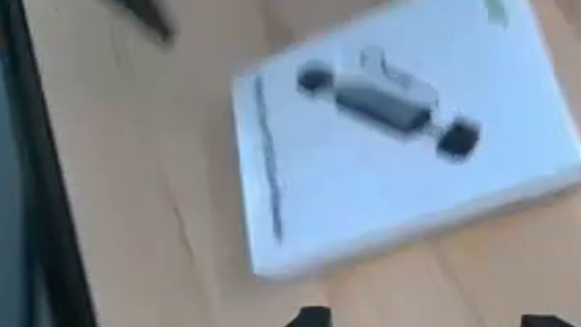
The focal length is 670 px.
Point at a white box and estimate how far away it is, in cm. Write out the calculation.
Pixel: (408, 131)
Endpoints: (242, 175), (551, 64)
Size in pixels = √((551 − 242)² + (175 − 64)²) = 328 px
Physical size ≈ 11.6 cm
Distance from the camera = focal length × physical size / size in pixels = 670 × 11.6 / 328 = 23.7 cm
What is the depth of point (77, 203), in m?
0.30
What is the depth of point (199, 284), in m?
0.26
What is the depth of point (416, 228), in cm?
22.1
